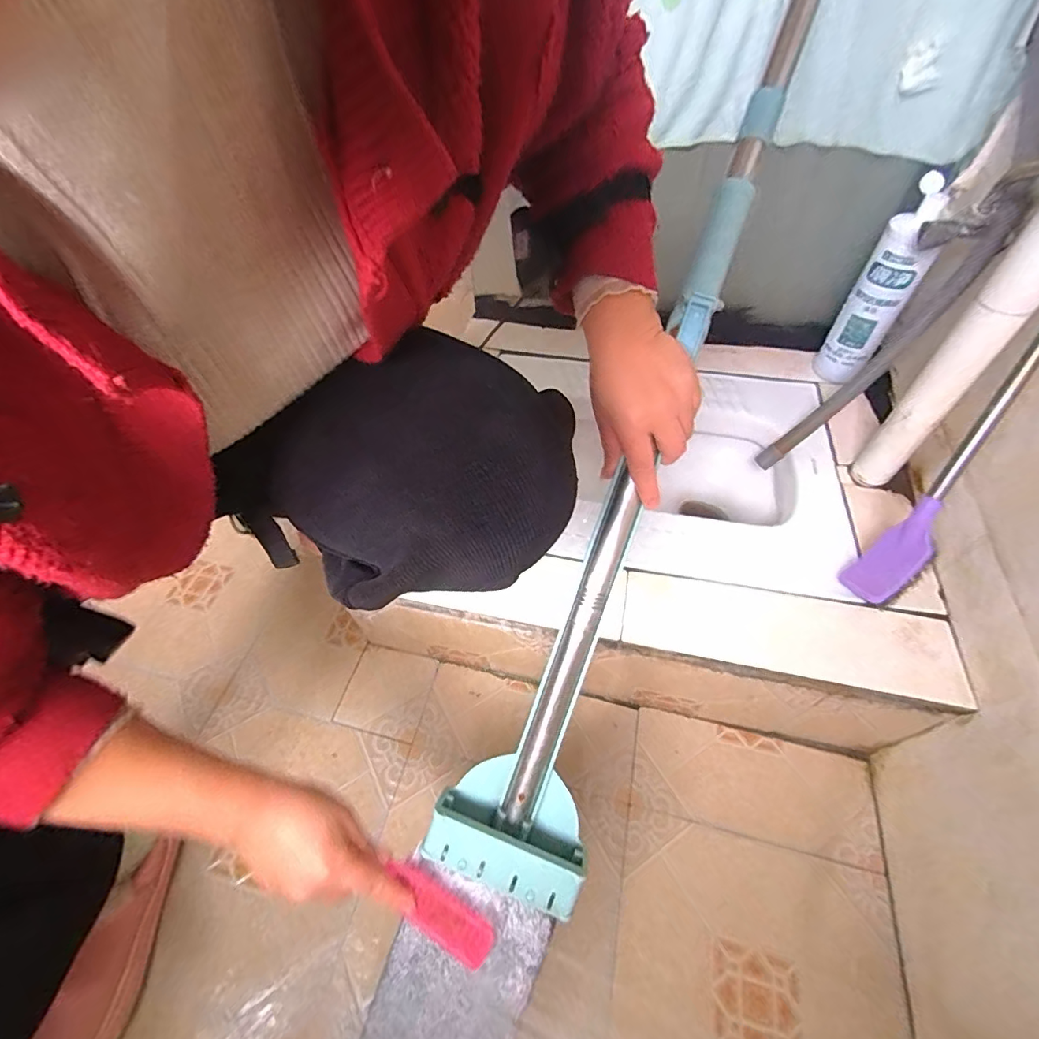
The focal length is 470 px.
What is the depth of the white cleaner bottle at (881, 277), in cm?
69.5
